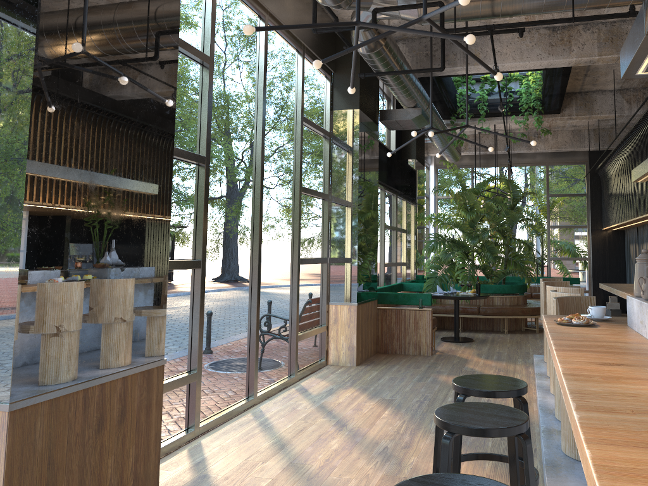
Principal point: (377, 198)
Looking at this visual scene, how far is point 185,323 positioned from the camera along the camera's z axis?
13.9 ft

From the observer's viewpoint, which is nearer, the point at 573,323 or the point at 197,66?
the point at 573,323

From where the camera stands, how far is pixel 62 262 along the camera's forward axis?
8.43 ft

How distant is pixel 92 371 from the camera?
2734 mm

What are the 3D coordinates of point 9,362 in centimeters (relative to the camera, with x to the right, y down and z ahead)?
(-152, 68, 231)

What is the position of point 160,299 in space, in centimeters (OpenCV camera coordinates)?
(-126, 58, 326)

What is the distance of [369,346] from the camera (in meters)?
7.59

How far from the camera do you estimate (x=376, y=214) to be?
8.07 m

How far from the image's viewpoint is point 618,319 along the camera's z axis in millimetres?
3114

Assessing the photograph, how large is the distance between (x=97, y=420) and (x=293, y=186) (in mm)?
3764

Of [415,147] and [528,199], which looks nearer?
[415,147]

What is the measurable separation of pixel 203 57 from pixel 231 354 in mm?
2512

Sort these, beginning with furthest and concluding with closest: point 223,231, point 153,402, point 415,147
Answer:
1. point 415,147
2. point 223,231
3. point 153,402

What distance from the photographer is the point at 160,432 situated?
3.23 meters

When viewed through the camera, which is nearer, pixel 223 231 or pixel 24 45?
pixel 24 45

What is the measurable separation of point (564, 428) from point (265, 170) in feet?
11.6

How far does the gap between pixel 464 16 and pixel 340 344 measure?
165 inches

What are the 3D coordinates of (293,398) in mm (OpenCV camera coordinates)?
(-809, 1936, 5413)

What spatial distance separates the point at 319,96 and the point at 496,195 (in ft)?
25.1

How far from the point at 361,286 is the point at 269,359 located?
1.91 m

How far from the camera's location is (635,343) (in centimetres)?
226

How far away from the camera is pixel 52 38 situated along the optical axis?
8.32 ft

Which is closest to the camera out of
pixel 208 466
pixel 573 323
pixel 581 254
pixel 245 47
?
pixel 573 323
